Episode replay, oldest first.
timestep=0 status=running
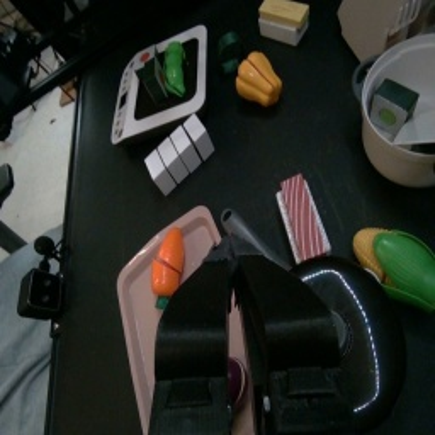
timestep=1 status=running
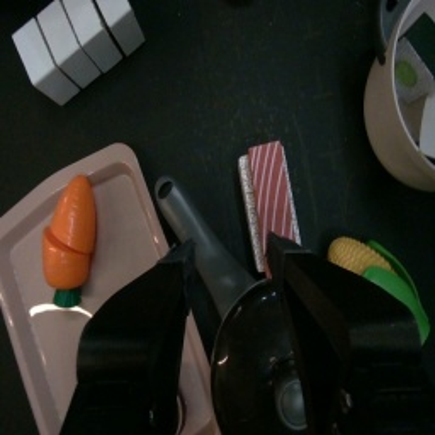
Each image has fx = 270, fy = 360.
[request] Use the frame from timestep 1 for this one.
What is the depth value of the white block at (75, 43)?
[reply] about 21.4 cm
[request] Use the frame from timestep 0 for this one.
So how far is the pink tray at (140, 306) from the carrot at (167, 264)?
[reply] about 6.8 cm
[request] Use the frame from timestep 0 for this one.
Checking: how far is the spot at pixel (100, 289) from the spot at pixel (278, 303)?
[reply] about 37.3 cm
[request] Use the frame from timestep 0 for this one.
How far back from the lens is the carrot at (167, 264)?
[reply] about 33.1 cm
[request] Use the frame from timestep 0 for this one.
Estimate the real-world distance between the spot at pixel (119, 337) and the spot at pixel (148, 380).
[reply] about 6.5 cm
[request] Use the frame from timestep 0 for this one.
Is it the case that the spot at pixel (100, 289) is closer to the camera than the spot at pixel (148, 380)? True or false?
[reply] false
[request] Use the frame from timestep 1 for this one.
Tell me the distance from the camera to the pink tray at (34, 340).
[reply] about 23.9 cm
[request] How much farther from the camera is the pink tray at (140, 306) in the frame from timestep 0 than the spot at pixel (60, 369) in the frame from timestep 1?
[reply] 12.2 cm
